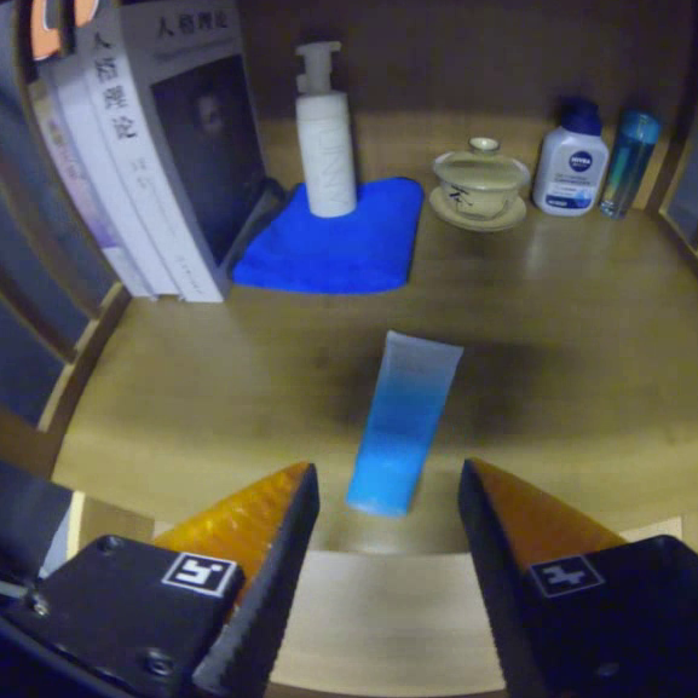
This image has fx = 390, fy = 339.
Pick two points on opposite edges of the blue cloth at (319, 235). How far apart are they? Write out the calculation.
Real size ≈ 12.7 cm
Edges: (257, 235), (414, 235)
Apparent size = 414 - 257 = 157 px
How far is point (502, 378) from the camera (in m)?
0.226
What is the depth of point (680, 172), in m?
0.294
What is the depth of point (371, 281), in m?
0.277
